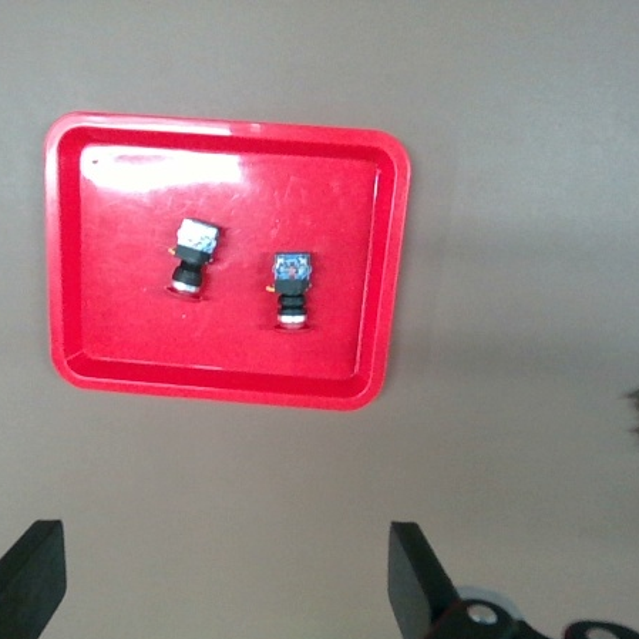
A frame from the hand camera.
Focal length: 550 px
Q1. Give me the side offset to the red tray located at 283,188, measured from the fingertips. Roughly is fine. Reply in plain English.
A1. In the left-right direction, the red tray located at 283,188 is displaced from the claw by 3 cm right.

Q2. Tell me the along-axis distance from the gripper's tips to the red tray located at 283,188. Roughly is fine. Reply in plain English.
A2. Ignoring sideways offset, the red tray located at 283,188 is ahead of the fingertips along the gripper's axis by 38 cm.

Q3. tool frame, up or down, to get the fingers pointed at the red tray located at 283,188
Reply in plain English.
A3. For pointing at the red tray located at 283,188, the required vertical shift in the tool frame is up.

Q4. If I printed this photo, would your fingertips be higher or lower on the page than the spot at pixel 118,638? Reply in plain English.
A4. In the photo, the fingertips appear higher than the spot at pixel 118,638.

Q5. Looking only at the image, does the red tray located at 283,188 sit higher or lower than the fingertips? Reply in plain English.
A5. In the image, the red tray located at 283,188 appears higher than the fingertips.

